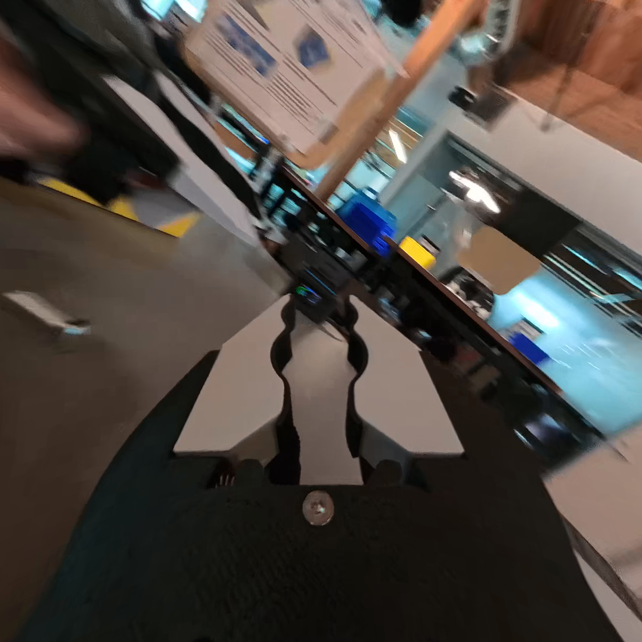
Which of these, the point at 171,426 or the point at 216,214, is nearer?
the point at 171,426

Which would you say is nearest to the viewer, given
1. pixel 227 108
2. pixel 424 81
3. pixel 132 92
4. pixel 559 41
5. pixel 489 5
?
pixel 132 92

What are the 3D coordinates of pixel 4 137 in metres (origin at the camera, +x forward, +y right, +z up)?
(0.129, -0.152, 0.088)

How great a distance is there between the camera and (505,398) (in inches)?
132.26

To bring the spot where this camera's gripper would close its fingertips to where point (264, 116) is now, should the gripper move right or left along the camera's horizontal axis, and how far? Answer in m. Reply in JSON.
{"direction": "left", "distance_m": 0.103}

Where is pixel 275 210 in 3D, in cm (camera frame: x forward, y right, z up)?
(236.1, -40.3, 96.9)

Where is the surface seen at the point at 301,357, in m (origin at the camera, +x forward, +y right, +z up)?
(0.302, -0.022, -0.041)

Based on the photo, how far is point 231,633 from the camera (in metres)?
0.037

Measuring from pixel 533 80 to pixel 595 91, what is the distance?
60.9 cm

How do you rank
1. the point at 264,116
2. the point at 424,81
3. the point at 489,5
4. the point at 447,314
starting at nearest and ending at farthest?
1. the point at 264,116
2. the point at 447,314
3. the point at 489,5
4. the point at 424,81

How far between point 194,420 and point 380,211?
229.4cm

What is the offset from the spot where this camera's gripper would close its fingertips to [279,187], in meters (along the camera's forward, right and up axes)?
(2.125, -0.355, 1.120)

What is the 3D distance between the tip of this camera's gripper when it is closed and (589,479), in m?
4.404

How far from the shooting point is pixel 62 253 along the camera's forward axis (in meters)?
0.184

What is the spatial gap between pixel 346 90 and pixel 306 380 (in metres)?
0.531

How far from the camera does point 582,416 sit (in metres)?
2.999

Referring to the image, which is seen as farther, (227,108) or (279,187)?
(279,187)

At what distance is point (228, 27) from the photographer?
1.588 ft

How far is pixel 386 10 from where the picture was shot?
1623 mm

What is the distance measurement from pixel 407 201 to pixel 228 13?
3.761 meters

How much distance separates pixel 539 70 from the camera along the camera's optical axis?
298.8cm

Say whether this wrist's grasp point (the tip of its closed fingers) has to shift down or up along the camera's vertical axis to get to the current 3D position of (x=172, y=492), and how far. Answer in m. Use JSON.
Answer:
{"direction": "down", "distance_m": 0.049}

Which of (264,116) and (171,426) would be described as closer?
(171,426)

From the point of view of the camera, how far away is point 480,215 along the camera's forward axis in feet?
5.121

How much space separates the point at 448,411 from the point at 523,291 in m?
3.953

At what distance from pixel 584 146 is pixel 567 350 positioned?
221.3 cm

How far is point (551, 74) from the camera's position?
9.643 feet
